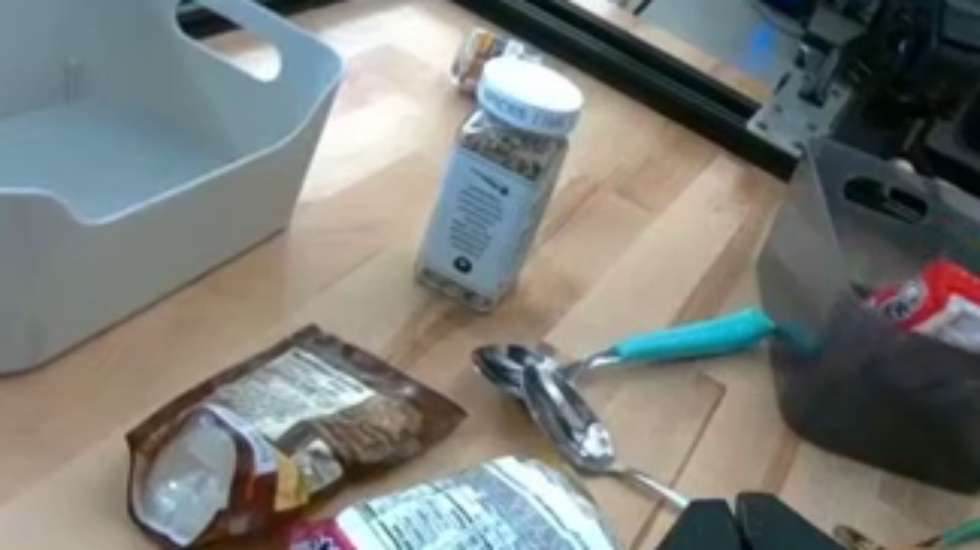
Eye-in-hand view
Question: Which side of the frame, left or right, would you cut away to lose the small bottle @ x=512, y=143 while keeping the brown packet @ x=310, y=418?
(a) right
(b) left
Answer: a

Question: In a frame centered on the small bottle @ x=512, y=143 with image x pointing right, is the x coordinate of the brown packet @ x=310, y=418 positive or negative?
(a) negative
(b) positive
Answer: a

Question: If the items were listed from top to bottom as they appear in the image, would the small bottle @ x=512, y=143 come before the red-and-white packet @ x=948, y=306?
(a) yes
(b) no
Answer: a

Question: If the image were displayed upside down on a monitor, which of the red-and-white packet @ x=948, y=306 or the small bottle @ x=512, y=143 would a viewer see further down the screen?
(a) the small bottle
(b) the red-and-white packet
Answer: a

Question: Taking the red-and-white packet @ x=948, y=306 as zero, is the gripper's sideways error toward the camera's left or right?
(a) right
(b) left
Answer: b

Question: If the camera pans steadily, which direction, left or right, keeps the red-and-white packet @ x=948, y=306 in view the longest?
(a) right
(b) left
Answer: a

